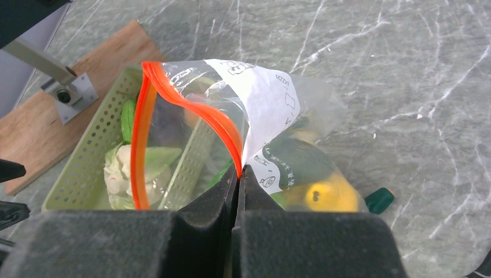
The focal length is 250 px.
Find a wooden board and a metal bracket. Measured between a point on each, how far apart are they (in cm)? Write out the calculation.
Wooden board: at (38, 141), depth ≈ 56.0 cm
Metal bracket: at (70, 89), depth ≈ 54.7 cm
Gap in the image plane ≈ 14.1 cm
Depth gap = 56.0 - 54.7 = 1.3 cm
Total distance = √(gap in the image plane² + depth gap²) = √(14.1² + 1.3²) = 14.2 cm
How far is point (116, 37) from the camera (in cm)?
62.5
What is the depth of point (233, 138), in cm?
12.4
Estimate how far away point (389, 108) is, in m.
0.41
